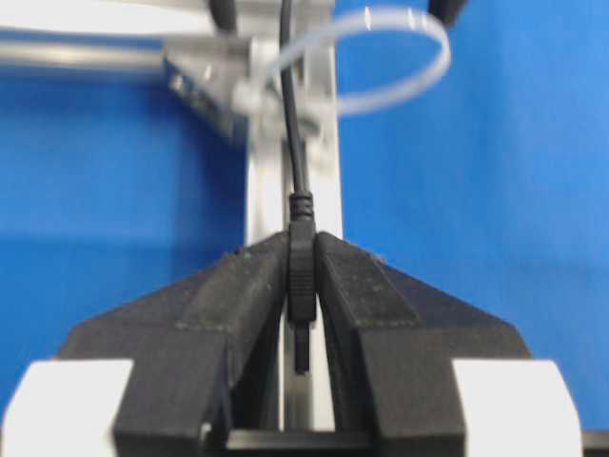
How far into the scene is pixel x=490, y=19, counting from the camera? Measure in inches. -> 10.6 in
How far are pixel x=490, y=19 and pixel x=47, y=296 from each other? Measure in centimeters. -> 21.6 cm
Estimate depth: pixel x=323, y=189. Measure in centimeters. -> 19.0 cm
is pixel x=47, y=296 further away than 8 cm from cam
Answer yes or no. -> yes
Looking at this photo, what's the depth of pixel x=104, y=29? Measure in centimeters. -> 20.6 cm
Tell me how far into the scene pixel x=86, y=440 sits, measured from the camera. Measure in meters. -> 0.060 m
